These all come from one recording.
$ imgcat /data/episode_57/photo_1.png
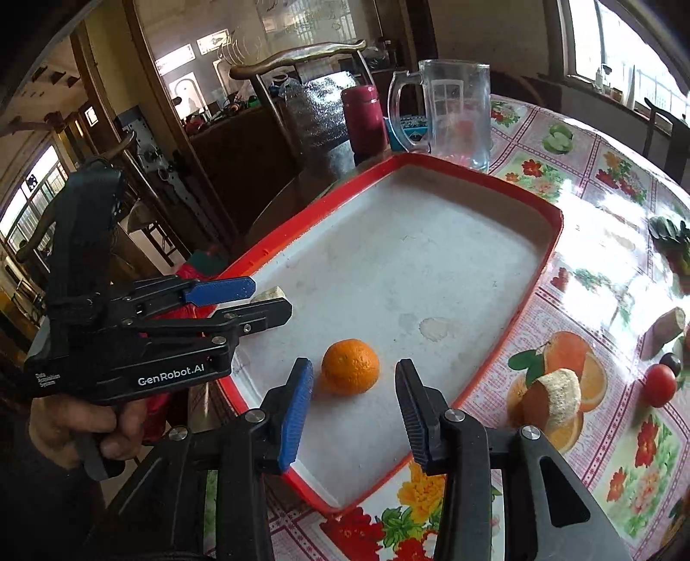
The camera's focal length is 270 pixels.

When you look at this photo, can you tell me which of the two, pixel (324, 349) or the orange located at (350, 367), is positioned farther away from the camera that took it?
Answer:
pixel (324, 349)
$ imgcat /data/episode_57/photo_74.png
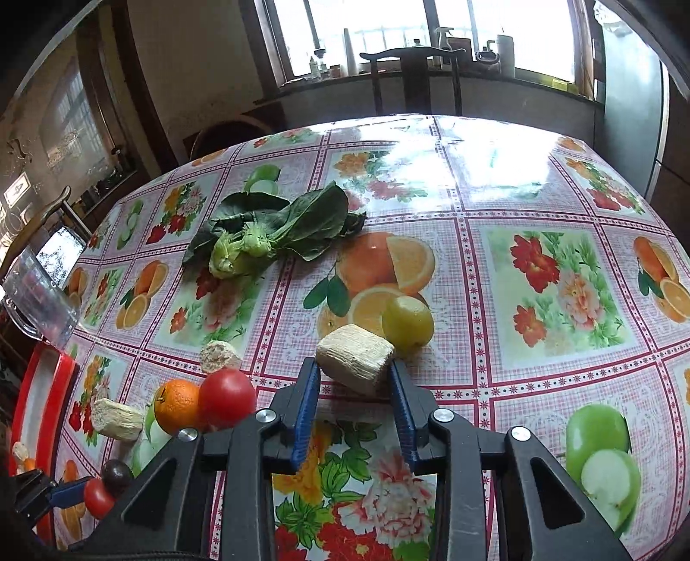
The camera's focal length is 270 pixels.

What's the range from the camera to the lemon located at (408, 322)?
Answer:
0.122m
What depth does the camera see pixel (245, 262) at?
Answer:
0.179m
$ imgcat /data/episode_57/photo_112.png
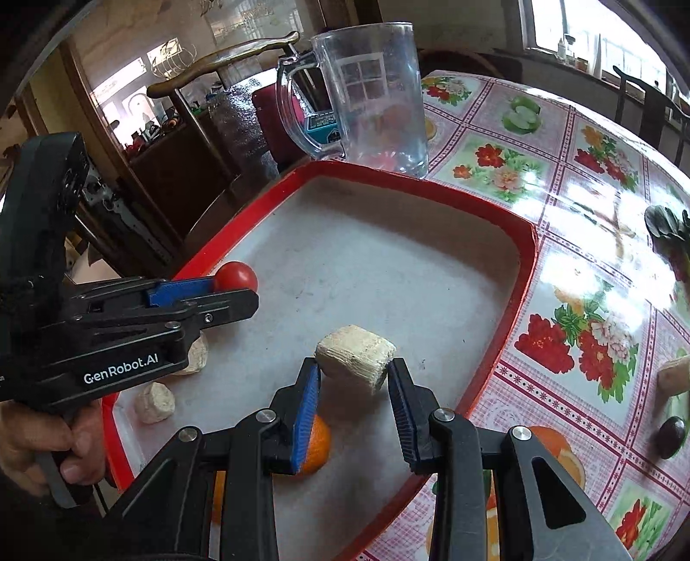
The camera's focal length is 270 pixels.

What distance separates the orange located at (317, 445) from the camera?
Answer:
0.100m
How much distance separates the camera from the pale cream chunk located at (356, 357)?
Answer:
0.110m
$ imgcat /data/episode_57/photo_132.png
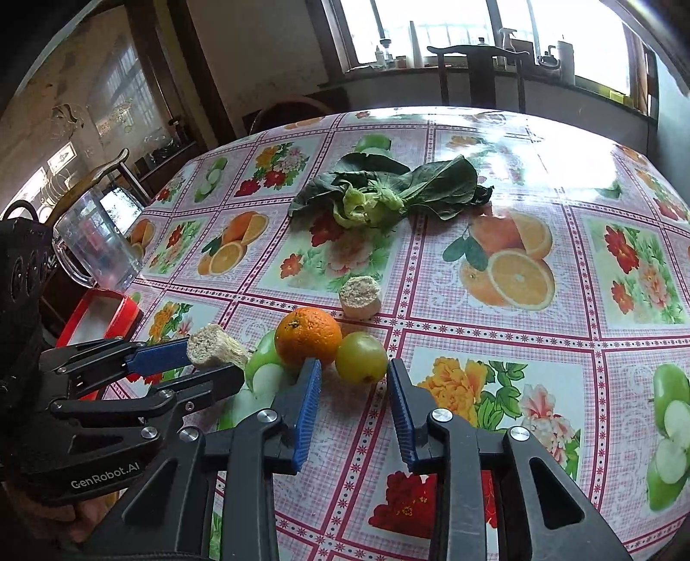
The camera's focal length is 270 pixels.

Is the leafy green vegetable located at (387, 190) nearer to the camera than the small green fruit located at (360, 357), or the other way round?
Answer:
the small green fruit
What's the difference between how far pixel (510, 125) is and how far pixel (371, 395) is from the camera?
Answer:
0.101m
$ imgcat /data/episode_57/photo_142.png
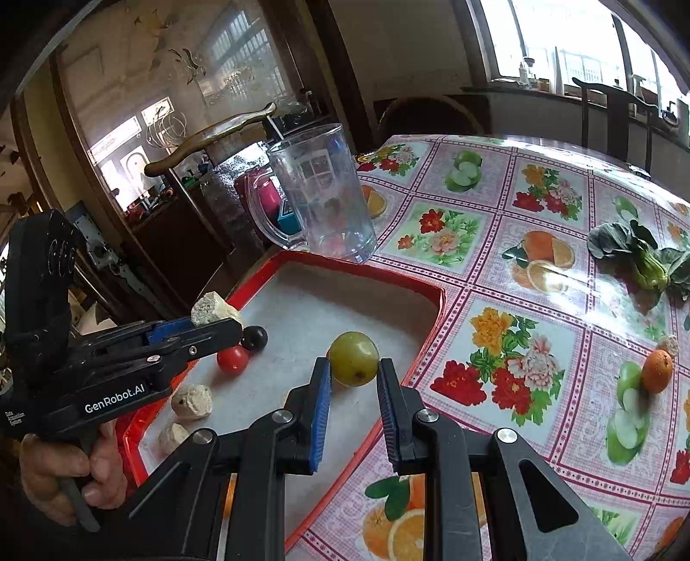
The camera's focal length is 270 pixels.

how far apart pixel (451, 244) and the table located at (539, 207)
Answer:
0.131m
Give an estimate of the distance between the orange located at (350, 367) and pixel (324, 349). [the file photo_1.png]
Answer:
0.045m
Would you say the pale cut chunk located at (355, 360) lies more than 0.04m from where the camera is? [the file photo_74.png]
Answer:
yes
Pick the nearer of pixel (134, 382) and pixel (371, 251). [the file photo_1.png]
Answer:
pixel (134, 382)
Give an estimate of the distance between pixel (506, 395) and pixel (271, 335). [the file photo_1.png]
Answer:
0.175m
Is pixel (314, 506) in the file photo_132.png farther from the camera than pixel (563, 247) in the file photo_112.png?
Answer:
no
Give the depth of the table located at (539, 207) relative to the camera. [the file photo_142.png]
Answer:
0.251m
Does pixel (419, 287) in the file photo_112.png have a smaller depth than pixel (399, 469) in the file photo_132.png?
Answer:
no
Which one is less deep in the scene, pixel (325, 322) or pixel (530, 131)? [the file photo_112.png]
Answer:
pixel (325, 322)
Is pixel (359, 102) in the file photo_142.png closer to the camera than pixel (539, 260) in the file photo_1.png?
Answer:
no
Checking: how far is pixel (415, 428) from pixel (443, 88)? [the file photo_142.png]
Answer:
1.706m
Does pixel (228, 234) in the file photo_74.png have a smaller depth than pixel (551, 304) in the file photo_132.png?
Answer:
no
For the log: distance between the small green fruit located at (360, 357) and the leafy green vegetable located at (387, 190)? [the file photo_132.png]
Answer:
0.128m
